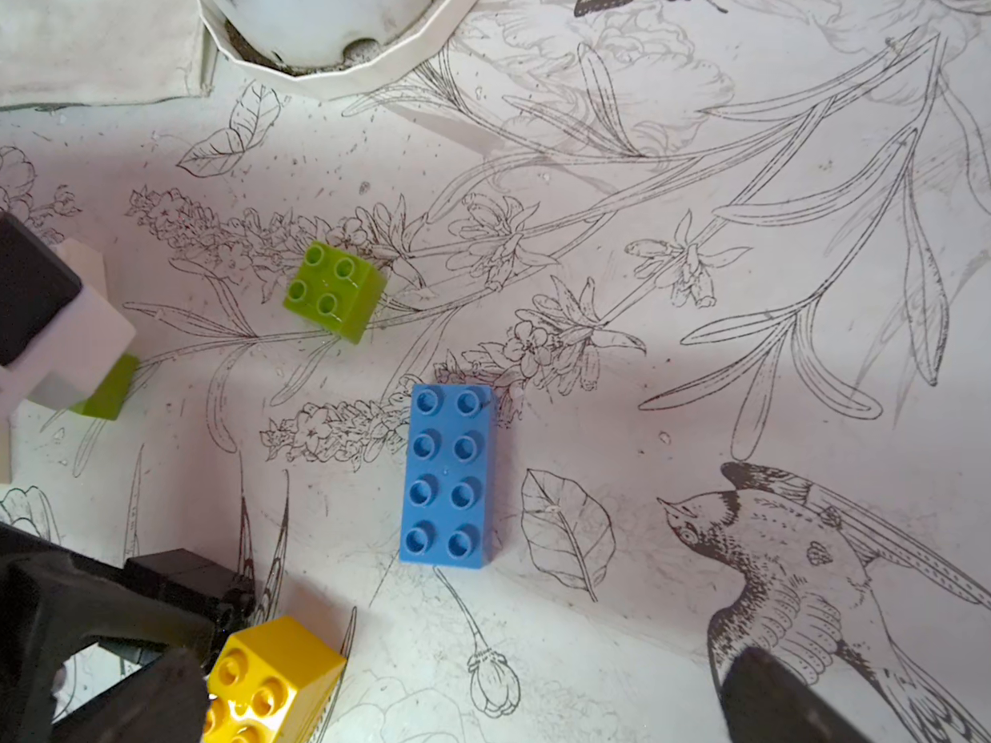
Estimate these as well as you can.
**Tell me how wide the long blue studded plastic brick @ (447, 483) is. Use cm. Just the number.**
3.2

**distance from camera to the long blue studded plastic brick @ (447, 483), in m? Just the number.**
0.204

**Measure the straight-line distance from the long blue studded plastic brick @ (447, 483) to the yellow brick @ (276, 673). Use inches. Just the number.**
3.3

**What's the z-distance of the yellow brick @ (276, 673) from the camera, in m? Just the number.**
0.183

